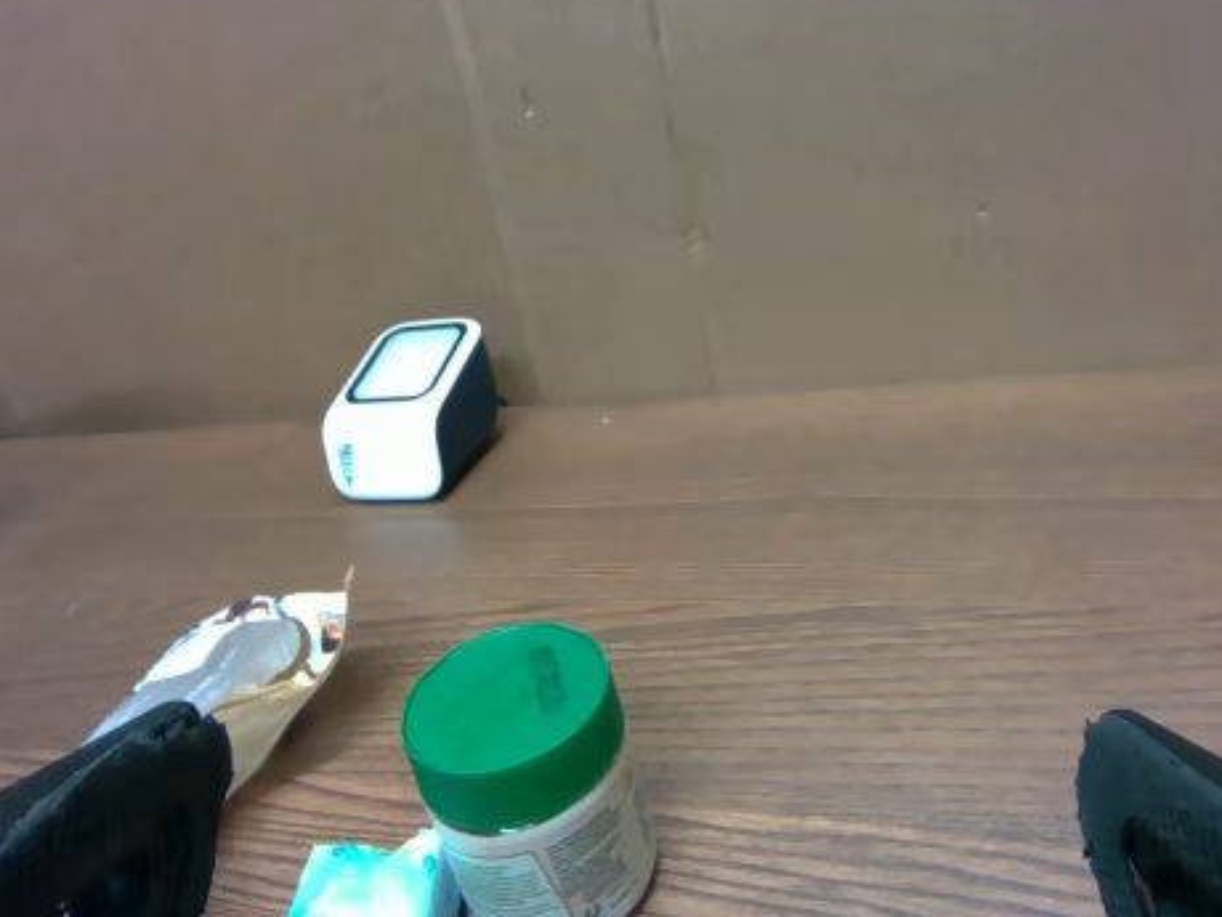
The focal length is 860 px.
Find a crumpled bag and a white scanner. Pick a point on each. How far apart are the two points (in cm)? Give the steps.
Crumpled bag: pixel (240, 676), depth ≈ 35.3 cm
White scanner: pixel (405, 405), depth ≈ 57.1 cm
Difference across the image ≈ 11.9 cm
Depth difference = 57.1 - 35.3 = 21.8 cm
Total distance = sqrt(difference across the image^2 + depth difference^2) = sqrt(11.9^2 + 21.8^2) = 24.8 cm
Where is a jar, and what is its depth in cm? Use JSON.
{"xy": [516, 756], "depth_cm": 24.1}
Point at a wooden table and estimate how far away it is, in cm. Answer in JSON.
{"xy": [1026, 572], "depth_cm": 40.5}
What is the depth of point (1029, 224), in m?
0.55
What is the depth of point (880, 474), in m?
0.51
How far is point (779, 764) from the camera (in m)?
0.33
